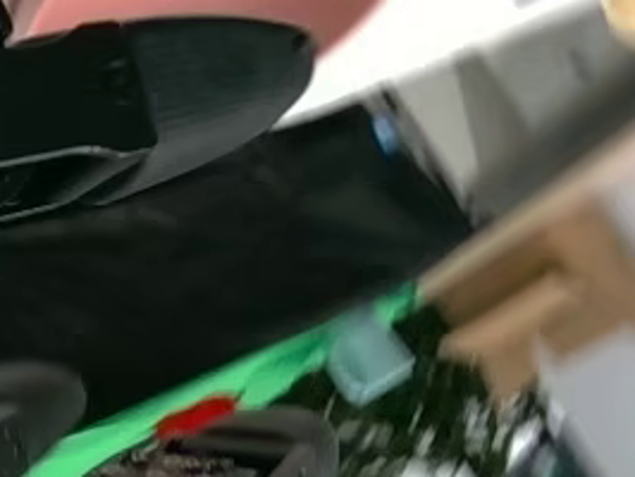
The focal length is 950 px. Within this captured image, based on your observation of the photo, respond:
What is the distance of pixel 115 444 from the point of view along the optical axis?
36.62 inches

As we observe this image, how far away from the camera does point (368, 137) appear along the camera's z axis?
1.09 m

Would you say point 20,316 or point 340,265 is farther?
point 340,265

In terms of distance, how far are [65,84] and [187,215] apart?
88.6cm

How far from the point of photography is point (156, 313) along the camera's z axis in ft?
3.04

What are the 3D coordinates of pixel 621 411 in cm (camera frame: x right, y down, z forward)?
(72.7, 42.4, 240.1)

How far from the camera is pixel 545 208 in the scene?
198.0cm

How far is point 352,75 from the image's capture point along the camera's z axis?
684mm

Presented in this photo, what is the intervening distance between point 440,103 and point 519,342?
2.133 feet

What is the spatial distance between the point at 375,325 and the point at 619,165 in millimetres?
983

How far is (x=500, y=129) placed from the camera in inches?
79.94

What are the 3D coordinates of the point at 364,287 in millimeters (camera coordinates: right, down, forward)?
(47, 54, 1035)

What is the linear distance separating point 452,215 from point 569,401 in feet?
5.02

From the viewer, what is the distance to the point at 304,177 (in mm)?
1043

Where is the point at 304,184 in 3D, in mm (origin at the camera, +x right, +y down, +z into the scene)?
(-17, -57, 1041)

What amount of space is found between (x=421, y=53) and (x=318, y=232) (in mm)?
341

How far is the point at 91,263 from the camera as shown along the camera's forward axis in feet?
3.00

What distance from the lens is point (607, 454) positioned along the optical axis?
2461mm

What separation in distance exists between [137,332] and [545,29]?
1256mm
